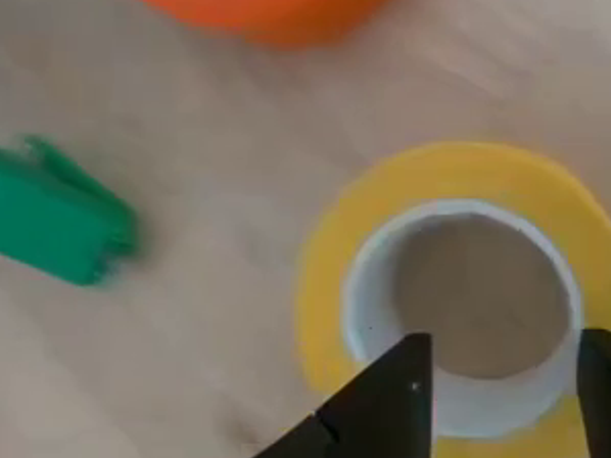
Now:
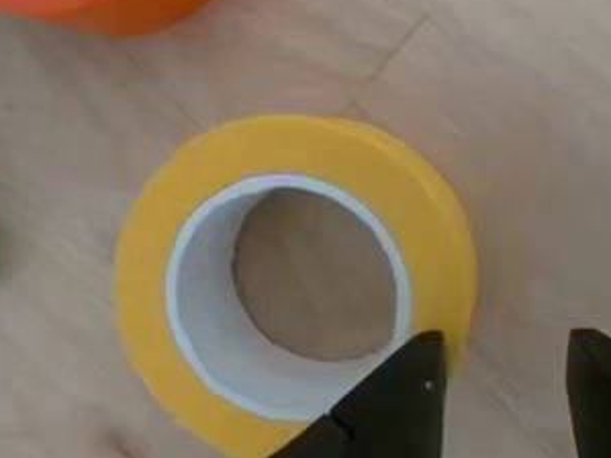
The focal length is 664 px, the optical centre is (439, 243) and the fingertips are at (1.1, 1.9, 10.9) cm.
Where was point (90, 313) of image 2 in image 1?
[239, 313]
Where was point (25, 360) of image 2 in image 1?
[167, 349]
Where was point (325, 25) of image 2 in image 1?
[476, 46]
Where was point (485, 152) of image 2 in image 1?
out of view
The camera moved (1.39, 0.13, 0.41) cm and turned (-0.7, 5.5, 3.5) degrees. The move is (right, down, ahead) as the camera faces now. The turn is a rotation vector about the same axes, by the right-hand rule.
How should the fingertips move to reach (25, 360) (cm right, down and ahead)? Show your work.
Match in image 1: (167, 349)
Lens distortion: small
With the camera's turn undone = (167, 349) rotated by (0.7, -5.5, -3.5) degrees = (97, 364)
Disparity in x = 97 - 25 = 72 px
Pixels from centre = 97 - 439 = -342 px
Depth = (focal length * move right - pixels from centre * move ahead) / disparity = (664 * 1.39 - (-342) * 0.41) / 72 = (922.96 - (-140.22)) / 72 = 1063.18 / 72 = 14.8 cm
Right of the camera = (x - centre x) * depth / focal length = (25 - 439) * 14.8 / 664 = -9.2 cm
Down from the camera = (y - centre y) * depth / focal length = (360 - 243) * 14.8 / 664 = 2.6 cm
From the fingertips = (right, down, depth) - fingertips = (-9.2, 2.6, 14.8) - (1.1, 1.9, 10.9) = (-10.3, 0.7, 3.9) cm
Would the fingertips close on that exact spot? no
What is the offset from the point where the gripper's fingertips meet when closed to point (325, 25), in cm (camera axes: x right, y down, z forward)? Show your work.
Match in image 1: (476, 46)
Lens distortion: small
With the camera's turn undone = (476, 46) rotated by (0.7, -5.5, -3.5) degrees = (400, 37)
Disparity in x = 400 - 325 = 75 px
Pixels from centre = 400 - 439 = -39 px
Depth = (focal length * move right - pixels from centre * move ahead) / disparity = (664 * 1.39 - (-39) * 0.41) / 75 = (922.96 - (-15.99)) / 75 = 938.95 / 75 = 12.5 cm
Right of the camera = (x - centre x) * depth / focal length = (325 - 439) * 12.5 / 664 = -2.1 cm
Down from the camera = (y - centre y) * depth / focal length = (25 - 243) * 12.5 / 664 = -4.1 cm
From the fingertips = (right, down, depth) - fingertips = (-2.1, -4.1, 12.5) - (1.1, 1.9, 10.9) = (-3.2, -6.0, 1.6) cm
Would the fingertips close on that exact spot? no
